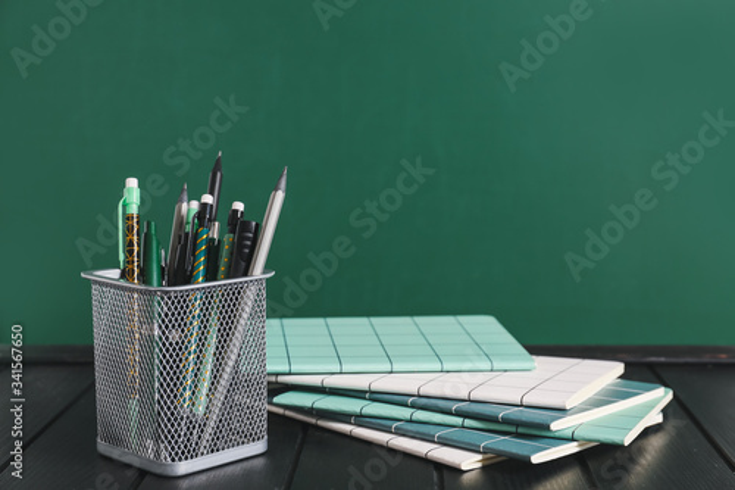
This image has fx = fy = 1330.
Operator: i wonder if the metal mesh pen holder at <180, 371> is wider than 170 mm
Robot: No.
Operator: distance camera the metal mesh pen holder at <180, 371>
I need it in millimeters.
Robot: 666
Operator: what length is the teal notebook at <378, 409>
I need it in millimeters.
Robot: 206
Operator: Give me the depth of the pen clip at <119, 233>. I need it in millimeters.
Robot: 712
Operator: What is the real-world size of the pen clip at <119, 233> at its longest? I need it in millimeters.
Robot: 39
